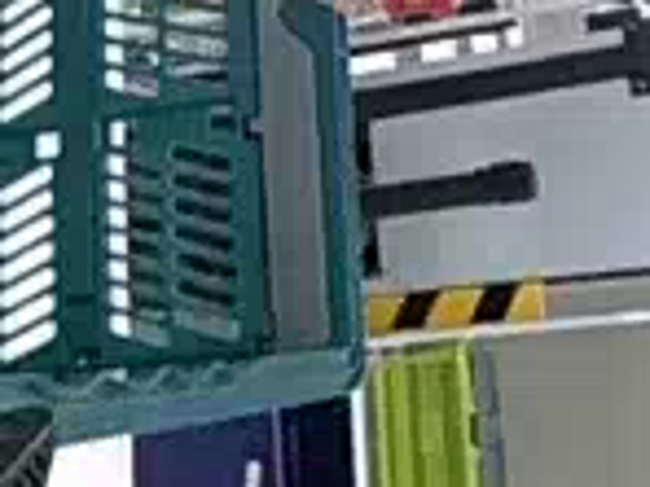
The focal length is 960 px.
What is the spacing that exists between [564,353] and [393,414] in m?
0.427

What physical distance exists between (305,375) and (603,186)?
6.024ft

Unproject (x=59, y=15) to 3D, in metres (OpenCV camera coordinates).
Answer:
(-0.135, -0.118, 0.501)

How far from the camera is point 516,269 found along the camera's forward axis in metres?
2.158

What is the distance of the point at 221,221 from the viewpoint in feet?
1.525

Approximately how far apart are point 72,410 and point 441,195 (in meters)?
1.458

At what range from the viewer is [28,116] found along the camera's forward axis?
0.502 metres

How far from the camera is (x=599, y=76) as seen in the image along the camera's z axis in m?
1.333

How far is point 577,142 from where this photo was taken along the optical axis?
2126 mm

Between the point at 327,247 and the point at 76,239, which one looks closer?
the point at 327,247

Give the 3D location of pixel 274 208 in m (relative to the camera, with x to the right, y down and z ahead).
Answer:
(-0.022, -0.017, 0.439)

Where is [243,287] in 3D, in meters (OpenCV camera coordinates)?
(-0.035, 0.019, 0.446)

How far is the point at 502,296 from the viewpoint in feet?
7.065

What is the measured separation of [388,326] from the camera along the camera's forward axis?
2.229 meters

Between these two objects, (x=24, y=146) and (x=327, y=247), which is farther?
(x=24, y=146)

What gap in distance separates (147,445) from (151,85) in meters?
1.445

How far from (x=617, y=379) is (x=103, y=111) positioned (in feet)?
5.745

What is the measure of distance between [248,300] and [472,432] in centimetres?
149.9

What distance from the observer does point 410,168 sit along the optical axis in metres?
2.306

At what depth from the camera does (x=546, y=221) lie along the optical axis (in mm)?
2139

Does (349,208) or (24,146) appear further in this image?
(24,146)
